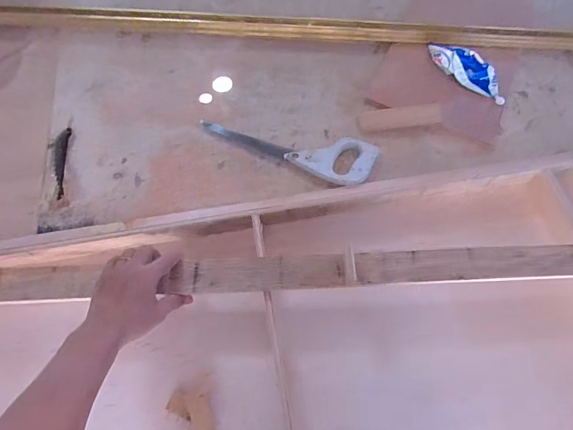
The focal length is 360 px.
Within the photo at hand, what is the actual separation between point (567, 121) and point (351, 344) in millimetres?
642

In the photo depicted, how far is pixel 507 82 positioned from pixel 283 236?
58.9 cm

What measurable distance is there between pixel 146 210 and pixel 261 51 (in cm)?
44.4

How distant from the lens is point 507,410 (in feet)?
1.741

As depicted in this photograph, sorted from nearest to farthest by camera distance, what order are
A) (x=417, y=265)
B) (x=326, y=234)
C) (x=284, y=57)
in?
(x=417, y=265) < (x=326, y=234) < (x=284, y=57)

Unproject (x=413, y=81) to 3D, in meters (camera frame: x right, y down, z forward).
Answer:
(0.279, -0.291, 0.777)

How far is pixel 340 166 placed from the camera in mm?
708

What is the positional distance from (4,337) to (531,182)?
0.904 metres

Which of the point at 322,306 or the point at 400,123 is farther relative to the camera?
the point at 400,123

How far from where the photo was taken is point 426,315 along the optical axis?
583 millimetres

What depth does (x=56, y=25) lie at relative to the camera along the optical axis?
84.4cm

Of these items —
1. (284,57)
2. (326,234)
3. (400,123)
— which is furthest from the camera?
(284,57)

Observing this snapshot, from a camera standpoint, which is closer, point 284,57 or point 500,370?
point 500,370

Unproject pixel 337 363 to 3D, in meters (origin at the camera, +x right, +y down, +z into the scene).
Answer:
(0.080, 0.233, 0.562)

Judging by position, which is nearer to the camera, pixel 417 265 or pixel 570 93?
pixel 417 265

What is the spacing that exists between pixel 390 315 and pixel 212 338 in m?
0.290

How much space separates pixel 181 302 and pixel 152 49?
1.968 ft

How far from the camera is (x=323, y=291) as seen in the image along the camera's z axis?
23.47 inches

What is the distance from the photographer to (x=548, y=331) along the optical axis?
1.840ft

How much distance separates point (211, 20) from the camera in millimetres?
861

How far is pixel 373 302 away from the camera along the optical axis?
58.9cm

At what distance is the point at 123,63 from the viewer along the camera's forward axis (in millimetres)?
816

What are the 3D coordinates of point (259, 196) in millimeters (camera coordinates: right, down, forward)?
(-50, -35, 685)
